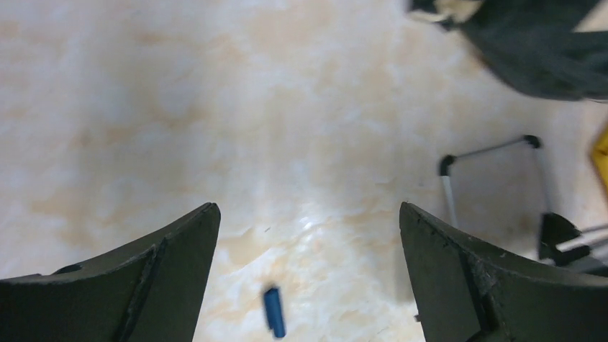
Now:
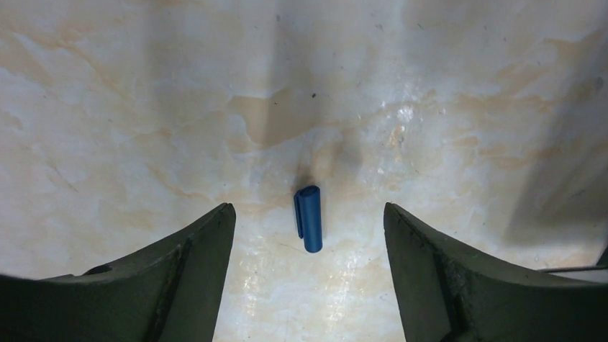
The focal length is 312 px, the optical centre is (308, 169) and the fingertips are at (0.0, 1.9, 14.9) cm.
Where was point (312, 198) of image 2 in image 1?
[274, 295]
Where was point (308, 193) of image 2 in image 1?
[271, 292]
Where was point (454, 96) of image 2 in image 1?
[341, 217]
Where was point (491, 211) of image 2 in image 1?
[383, 281]
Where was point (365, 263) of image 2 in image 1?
[316, 341]
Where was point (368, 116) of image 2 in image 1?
[300, 236]
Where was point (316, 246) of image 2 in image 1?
[282, 332]
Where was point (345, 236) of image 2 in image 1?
[299, 322]
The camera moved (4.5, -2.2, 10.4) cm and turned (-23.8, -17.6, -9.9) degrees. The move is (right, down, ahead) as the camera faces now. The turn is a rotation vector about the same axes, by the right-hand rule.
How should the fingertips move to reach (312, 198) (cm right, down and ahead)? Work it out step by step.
Same point in image 1: (274, 295)
Lens distortion: small
Without the rotation = (274, 295) rotated by (23.8, 17.6, 9.9) degrees = (362, 160)
Shift in x = 362 - 312 = 50 px
Pixels from centre = 362 - 308 = 54 px
Depth = (focal length * move right - pixels from centre * move ahead) / shift = (312 * 4.5 - 54 * 10.4) / 50 = (1404 - 561.6) / 50 = 842.4 / 50 = 16.8 cm
Right of the camera = (x - centre x) * depth / focal length = (312 - 308) * 16.8 / 312 = 0.2 cm
Down from the camera = (y - centre y) * depth / focal length = (198 - 169) * 16.8 / 312 = 1.6 cm
From the fingertips = (right, down, depth) - fingertips = (0.2, 1.6, 16.8) - (0.0, 1.9, 14.9) = (0.2, -0.3, 1.9) cm
Between the fingers? maybe
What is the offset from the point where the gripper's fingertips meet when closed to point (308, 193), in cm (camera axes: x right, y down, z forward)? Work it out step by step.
Same point in image 1: (271, 292)
Lens distortion: small
Without the rotation = (271, 292) rotated by (23.8, 17.6, 9.9) degrees = (359, 157)
Shift in x = 359 - 308 = 51 px
Pixels from centre = 359 - 308 = 51 px
Depth = (focal length * move right - pixels from centre * move ahead) / shift = (312 * 4.5 - 51 * 10.4) / 51 = (1404 - 530.4) / 51 = 873.6 / 51 = 17.1 cm
Right of the camera = (x - centre x) * depth / focal length = (308 - 308) * 17.1 / 312 = 0.0 cm
Down from the camera = (y - centre y) * depth / focal length = (193 - 169) * 17.1 / 312 = 1.3 cm
From the fingertips = (right, down, depth) - fingertips = (0.0, 1.3, 17.1) - (0.0, 1.9, 14.9) = (0.0, -0.6, 2.2) cm
Between the fingers? no
